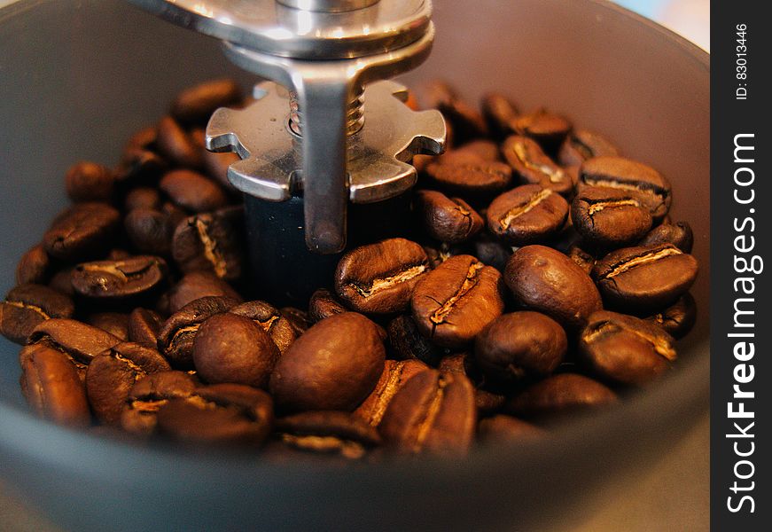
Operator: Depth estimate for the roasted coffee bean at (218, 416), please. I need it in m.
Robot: 0.102 meters
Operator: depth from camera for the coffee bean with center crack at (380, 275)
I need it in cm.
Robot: 12.8 centimeters
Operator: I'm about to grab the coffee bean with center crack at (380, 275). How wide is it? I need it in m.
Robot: 0.008 meters
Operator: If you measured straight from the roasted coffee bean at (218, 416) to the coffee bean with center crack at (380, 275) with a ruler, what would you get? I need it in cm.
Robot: 3.3 centimeters
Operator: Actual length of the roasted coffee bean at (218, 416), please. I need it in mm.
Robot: 11 millimeters
